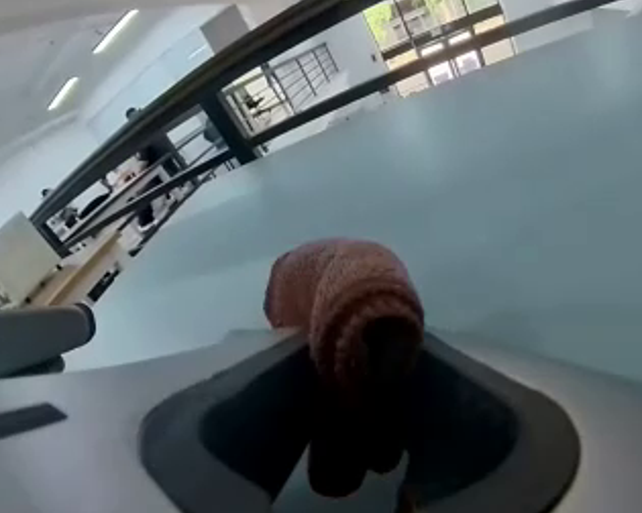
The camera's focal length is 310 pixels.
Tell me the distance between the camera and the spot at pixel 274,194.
45.7 cm.
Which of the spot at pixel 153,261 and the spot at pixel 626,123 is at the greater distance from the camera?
The spot at pixel 153,261.
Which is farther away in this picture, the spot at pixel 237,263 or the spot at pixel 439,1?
The spot at pixel 439,1.
